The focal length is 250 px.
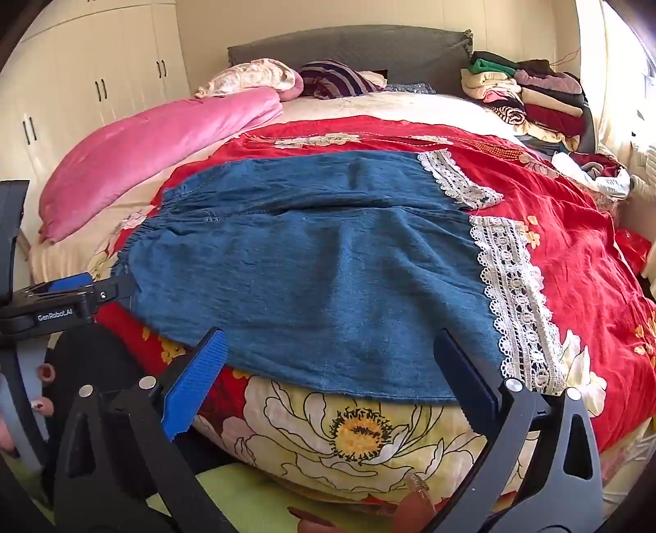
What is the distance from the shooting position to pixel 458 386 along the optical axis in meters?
0.08

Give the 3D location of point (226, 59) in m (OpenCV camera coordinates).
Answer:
(-1.048, -2.100, 1.826)

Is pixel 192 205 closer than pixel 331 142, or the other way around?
pixel 192 205

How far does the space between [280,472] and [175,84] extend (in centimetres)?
325.9

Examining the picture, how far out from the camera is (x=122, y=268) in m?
0.25

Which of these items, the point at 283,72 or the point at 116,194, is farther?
the point at 283,72

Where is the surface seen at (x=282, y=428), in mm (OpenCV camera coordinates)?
(-32, 121, 153)

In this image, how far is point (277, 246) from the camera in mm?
253

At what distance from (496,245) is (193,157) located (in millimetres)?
807

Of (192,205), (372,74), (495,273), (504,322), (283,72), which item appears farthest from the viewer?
(372,74)

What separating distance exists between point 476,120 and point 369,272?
0.97 metres

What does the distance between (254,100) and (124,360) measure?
997mm

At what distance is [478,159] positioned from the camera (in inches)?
15.31

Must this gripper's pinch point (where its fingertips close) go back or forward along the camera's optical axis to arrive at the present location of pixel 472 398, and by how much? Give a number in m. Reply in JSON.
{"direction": "back", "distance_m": 0.060}

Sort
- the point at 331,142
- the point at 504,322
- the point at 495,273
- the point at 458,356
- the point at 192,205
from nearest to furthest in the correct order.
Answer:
the point at 458,356 → the point at 504,322 → the point at 495,273 → the point at 192,205 → the point at 331,142

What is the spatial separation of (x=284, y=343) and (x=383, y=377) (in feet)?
0.25

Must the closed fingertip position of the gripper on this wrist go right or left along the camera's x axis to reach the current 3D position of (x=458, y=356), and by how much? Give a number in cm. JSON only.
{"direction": "right", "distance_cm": 4.9}

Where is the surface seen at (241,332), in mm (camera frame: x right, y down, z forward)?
(-71, 58, 195)

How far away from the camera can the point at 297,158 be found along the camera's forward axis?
1.380ft

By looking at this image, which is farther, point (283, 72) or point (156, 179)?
point (283, 72)

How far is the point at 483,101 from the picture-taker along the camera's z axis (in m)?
1.16

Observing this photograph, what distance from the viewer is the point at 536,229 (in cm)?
24.0

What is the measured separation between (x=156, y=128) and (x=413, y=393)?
92.9cm

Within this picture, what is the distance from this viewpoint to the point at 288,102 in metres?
1.32

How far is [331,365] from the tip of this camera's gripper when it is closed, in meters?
0.05

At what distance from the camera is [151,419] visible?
0.156 feet

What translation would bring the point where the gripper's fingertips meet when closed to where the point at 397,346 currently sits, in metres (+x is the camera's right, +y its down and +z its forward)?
(0.049, 0.024, 0.041)
